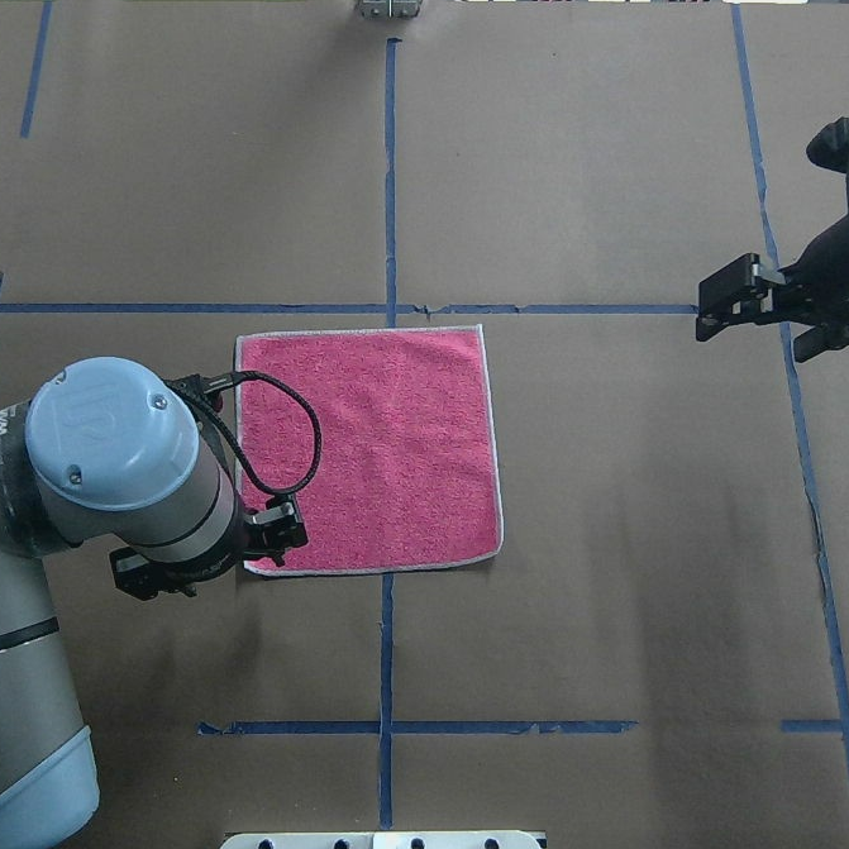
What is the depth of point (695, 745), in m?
0.755
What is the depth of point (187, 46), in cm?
101.7
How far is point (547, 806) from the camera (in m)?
0.736
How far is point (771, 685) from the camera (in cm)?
76.9
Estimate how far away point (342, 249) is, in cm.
92.5
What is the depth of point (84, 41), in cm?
100.8
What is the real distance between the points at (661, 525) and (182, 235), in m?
0.563
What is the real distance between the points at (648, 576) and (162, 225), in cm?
60.2
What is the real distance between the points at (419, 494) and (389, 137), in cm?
40.8
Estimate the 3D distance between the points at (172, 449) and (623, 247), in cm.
62.1
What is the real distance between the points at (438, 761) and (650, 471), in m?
0.328
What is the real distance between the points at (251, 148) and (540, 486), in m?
0.485
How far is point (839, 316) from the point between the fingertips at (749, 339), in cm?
12.8
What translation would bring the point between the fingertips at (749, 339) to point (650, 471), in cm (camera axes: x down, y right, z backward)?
11.6, -5.4, -10.4
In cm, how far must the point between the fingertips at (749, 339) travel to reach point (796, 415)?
16.6
